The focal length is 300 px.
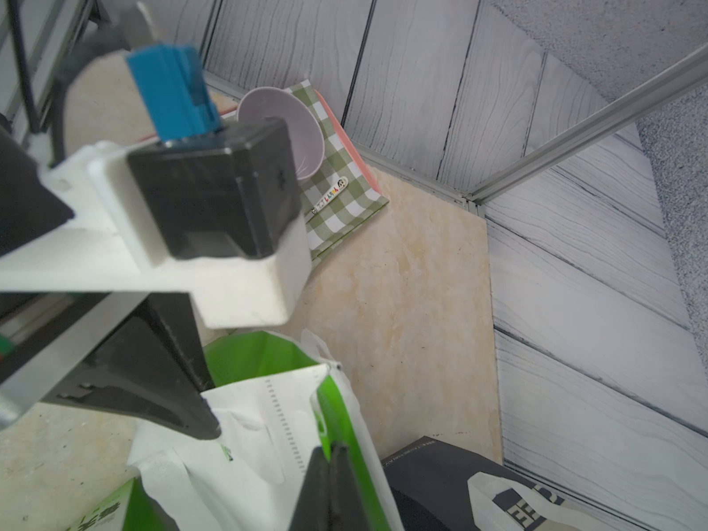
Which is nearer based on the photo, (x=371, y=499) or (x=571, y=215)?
(x=371, y=499)

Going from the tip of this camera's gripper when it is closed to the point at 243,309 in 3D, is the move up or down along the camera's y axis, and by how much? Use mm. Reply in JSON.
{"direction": "up", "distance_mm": 44}

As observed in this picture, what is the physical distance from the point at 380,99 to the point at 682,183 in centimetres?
43.0

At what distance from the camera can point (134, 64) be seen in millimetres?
60

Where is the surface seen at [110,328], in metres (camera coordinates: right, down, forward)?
(-0.083, 0.020, 0.094)

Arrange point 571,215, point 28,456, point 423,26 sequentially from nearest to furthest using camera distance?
point 28,456, point 423,26, point 571,215

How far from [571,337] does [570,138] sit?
0.300 m

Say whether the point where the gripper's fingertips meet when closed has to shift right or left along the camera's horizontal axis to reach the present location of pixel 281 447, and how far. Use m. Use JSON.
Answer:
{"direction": "left", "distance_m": 0.025}

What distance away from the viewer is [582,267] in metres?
0.508

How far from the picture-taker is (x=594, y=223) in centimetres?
51.5

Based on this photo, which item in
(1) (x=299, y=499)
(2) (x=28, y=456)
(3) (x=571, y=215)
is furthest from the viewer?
(3) (x=571, y=215)

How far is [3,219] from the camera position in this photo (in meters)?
0.085

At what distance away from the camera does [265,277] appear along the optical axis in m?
0.072

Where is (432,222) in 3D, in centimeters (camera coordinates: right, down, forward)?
(14.1, -7.1, 56.4)

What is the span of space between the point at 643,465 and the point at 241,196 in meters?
0.574

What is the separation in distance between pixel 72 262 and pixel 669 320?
1.958 feet

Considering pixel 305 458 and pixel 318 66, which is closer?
pixel 305 458

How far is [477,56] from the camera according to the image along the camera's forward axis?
0.429 m

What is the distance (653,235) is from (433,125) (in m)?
0.344

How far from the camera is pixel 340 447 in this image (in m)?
0.086

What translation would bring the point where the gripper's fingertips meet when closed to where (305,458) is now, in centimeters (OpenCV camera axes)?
(-1.3, 1.7, 2.3)

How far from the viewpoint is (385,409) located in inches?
16.16

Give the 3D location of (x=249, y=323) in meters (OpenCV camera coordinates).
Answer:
(-0.030, 0.016, 0.082)

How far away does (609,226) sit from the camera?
498 millimetres

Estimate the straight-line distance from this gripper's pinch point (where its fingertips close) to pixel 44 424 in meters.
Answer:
0.311

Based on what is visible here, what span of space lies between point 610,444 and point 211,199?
1.900 feet

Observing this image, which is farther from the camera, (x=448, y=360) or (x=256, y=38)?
(x=448, y=360)
